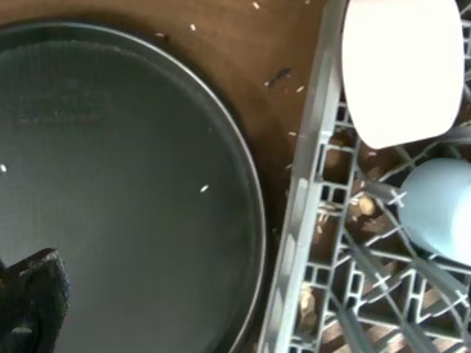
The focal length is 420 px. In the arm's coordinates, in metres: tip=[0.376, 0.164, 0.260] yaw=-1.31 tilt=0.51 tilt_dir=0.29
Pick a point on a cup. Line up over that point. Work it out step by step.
Cup: pixel (470, 213)
Where the gripper would land: (270, 187)
Error right in the picture ≈ 0.122 m
Error up in the picture ≈ -0.008 m
Picture right, in the arm's axes = (cos(yaw), sin(yaw)) = (cos(-1.31), sin(-1.31)) = (0.258, -0.966)
Picture up, in the arm's axes = (-sin(yaw), cos(yaw)) = (0.966, 0.258)
Move = error right · picture right + error up · picture up = 0.122 · (0.258, -0.966) + (-0.008) · (0.966, 0.258) = (0.024, -0.120) m
Target = tip + move = (0.376, 0.164) + (0.024, -0.120) = (0.400, 0.044) m
Distance to move = √(0.024² + (-0.120)²) = 0.122 m
Already lined up (within 0.02 m)? 0.122 ≥ 0.02, so no
